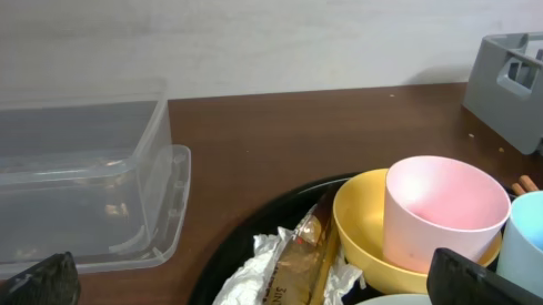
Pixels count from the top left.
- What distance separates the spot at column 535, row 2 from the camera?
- Depth: 582 millimeters.
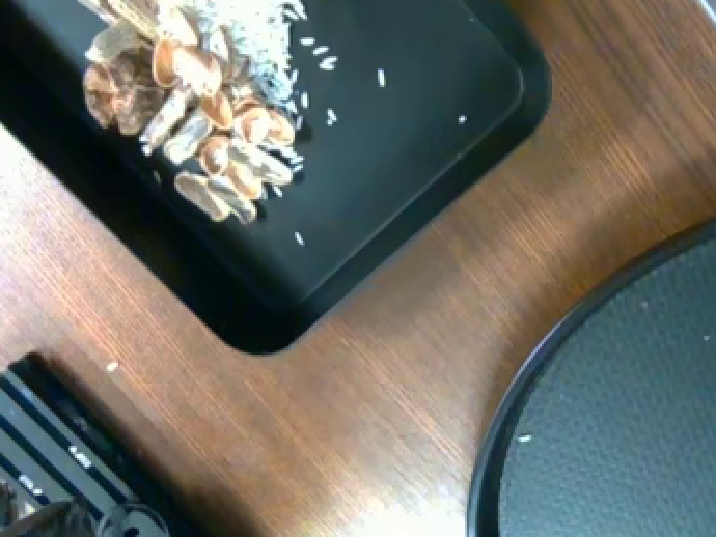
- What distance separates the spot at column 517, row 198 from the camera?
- Depth: 309 millimeters.
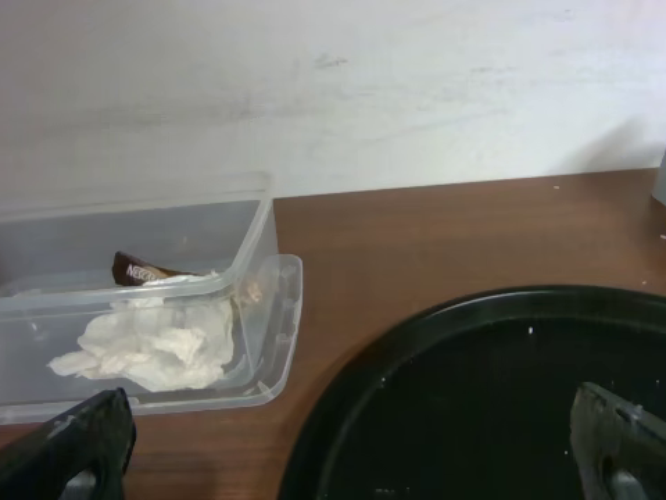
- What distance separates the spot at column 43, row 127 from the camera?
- Depth: 607 millimeters.
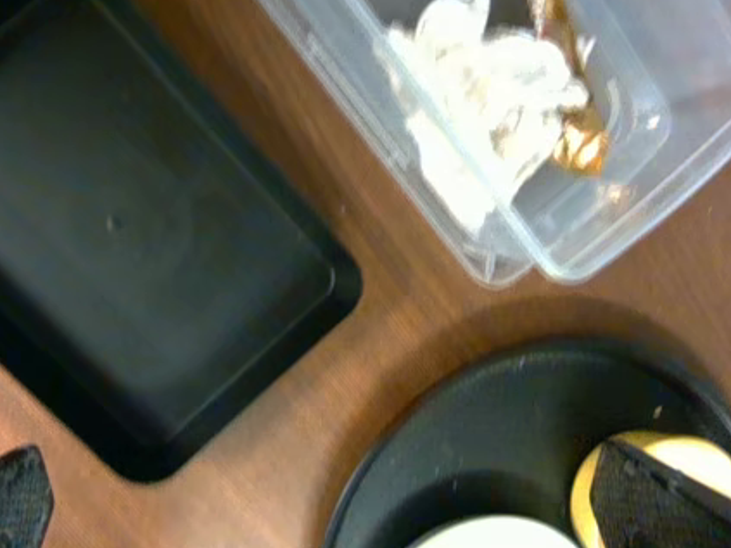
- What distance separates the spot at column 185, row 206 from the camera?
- Depth: 347 millimeters.
